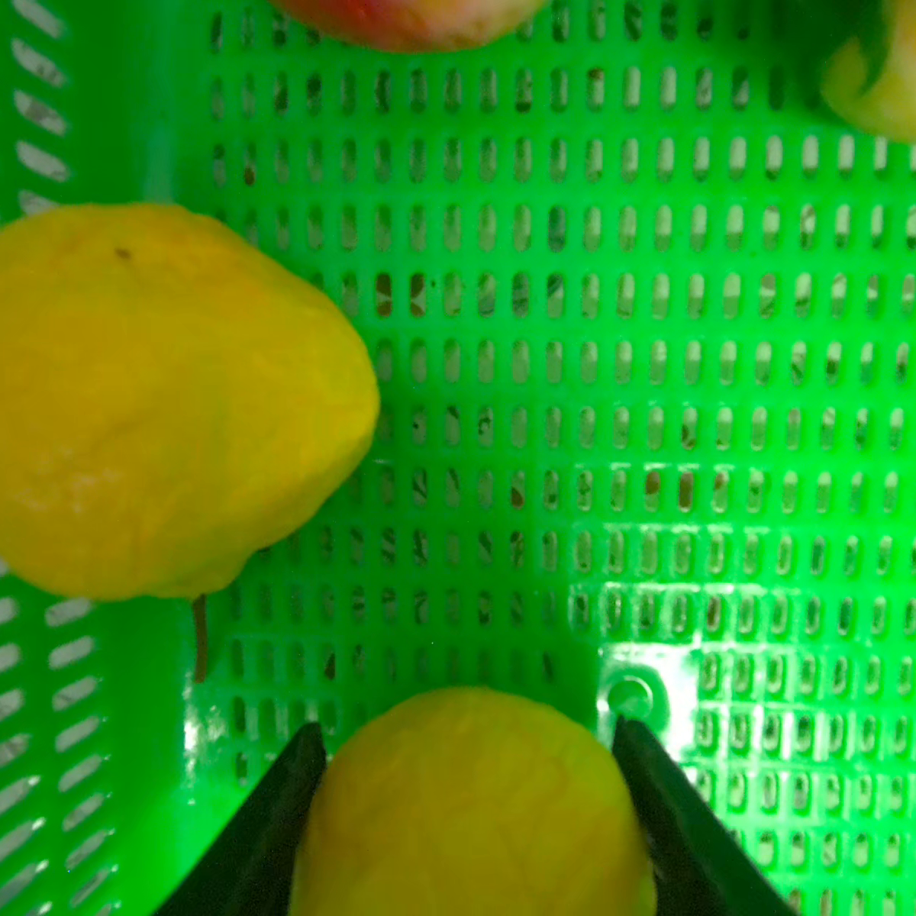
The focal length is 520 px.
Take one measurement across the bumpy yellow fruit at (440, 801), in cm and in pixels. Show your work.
True size ≈ 4.7 cm
Opposite edges: (313, 801), (630, 801)
Size in the image = 630 - 313 = 317 px
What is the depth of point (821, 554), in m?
0.104
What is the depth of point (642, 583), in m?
0.104
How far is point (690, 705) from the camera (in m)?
0.106
